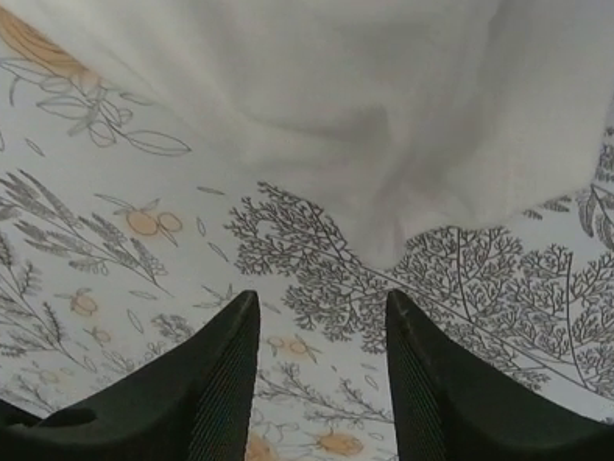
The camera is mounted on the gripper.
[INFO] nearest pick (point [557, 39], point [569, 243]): point [557, 39]
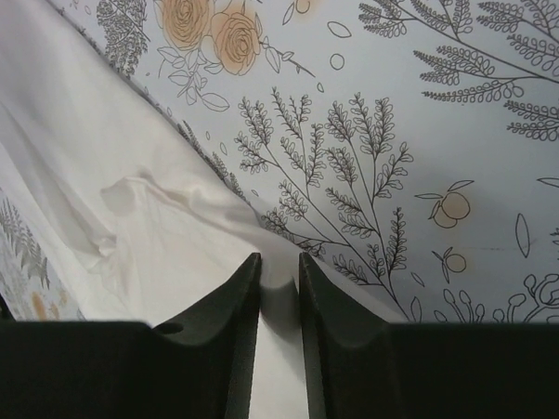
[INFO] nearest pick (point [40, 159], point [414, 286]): point [414, 286]
